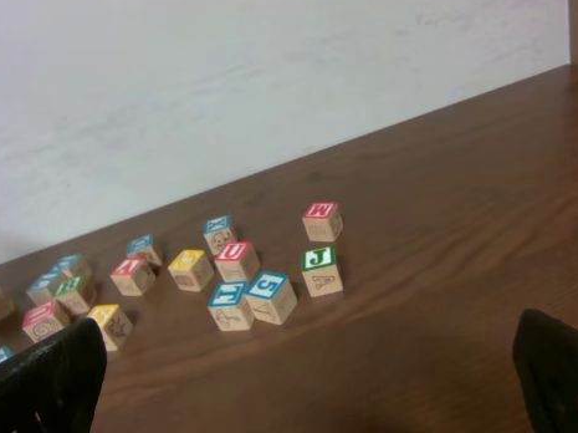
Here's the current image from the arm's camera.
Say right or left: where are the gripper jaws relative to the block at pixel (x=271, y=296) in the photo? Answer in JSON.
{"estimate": "right"}
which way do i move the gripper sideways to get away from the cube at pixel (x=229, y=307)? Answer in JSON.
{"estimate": "right"}
